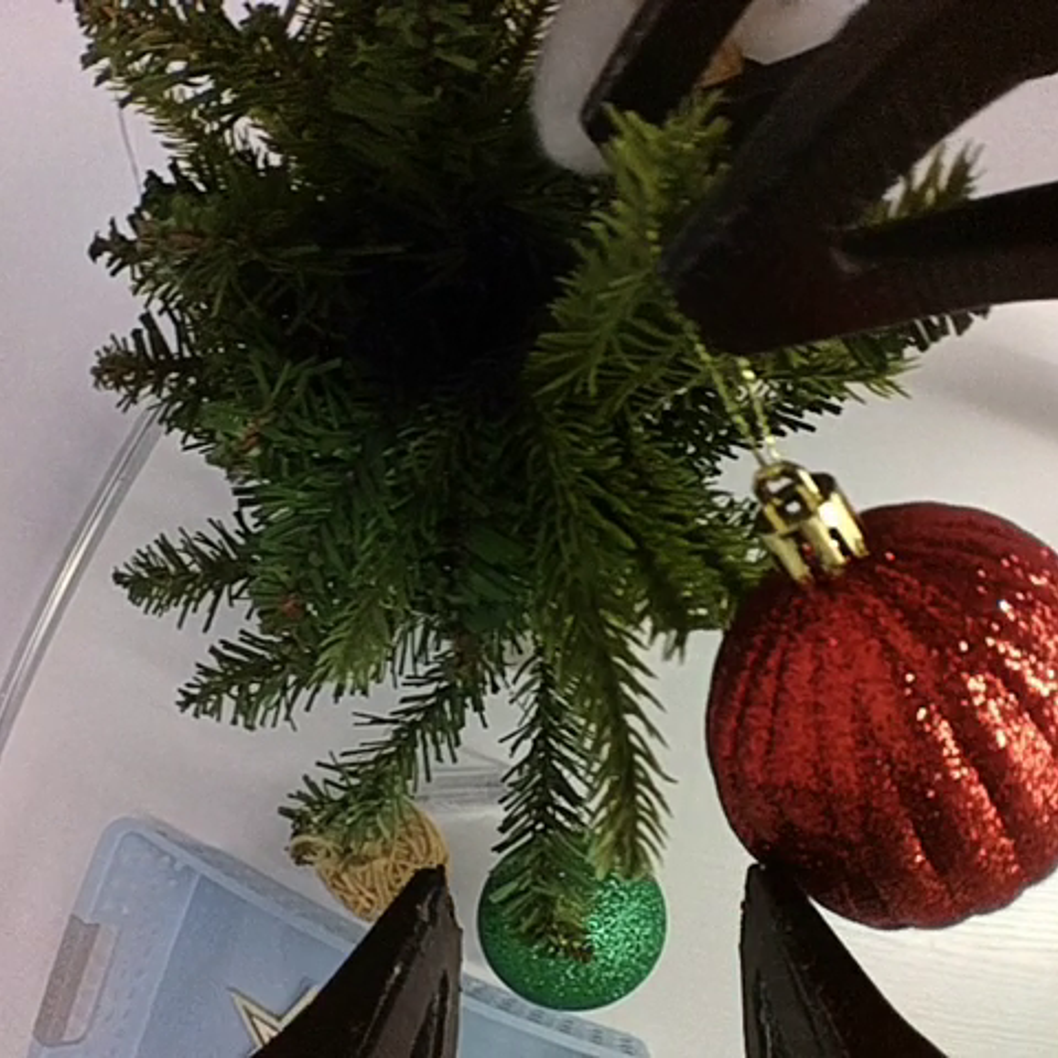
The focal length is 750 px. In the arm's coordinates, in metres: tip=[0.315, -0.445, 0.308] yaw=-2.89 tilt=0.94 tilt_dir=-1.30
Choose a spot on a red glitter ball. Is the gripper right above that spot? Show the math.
Red glitter ball: at (918, 706)
Where the gripper would land: (615, 895)
Offset right in the image ≈ 0.035 m
Offset up in the image ≈ 0.021 m
Image right, in the arm's axes = (cos(yaw), sin(yaw)) = (cos(-2.89), sin(-2.89)) = (-0.969, -0.249)
Image up, in the arm's axes = (-sin(yaw), cos(yaw)) = (0.249, -0.969)
Move = offset right × image right + offset up × image up = 0.035 × (-0.969, -0.249) + 0.021 × (0.249, -0.969) = (-0.029, -0.029) m
New position = tip + move = (0.315, -0.445) + (-0.029, -0.029) = (0.286, -0.474) m
Distance to move = √((-0.029)² + (-0.029)²) = 0.041 m
Lined up (within 0.02 m)? 0.041 ≥ 0.02, so no
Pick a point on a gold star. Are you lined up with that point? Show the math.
Gold star: at (261, 1023)
Where the gripper would land: (615, 895)
Offset right in the image ≈ -0.196 m
Offset up in the image ≈ -0.092 m
Image right, in the arm's axes = (cos(yaw), sin(yaw)) = (cos(-2.89), sin(-2.89)) = (-0.969, -0.249)
Image up, in the arm's axes = (-sin(yaw), cos(yaw)) = (0.249, -0.969)
Move = offset right × image right + offset up × image up = -0.196 × (-0.969, -0.249) + (-0.092) × (0.249, -0.969) = (0.167, 0.138) m
New position = tip + move = (0.315, -0.445) + (0.167, 0.138) = (0.482, -0.307) m
Distance to move = √(0.167² + 0.138²) = 0.217 m
Lined up (within 0.02 m)? 0.217 ≥ 0.02, so no
